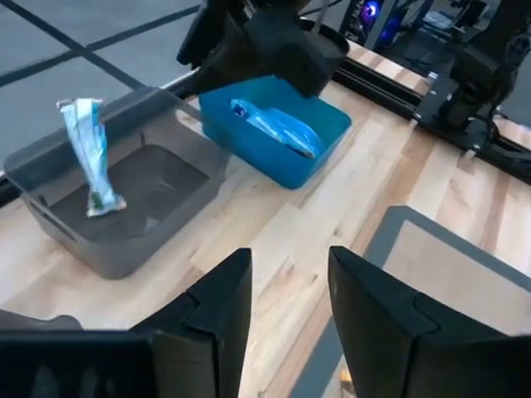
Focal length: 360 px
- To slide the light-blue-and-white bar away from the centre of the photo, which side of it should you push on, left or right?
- Right.
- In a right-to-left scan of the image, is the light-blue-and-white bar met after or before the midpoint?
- After.
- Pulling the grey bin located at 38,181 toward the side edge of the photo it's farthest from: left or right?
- Right.
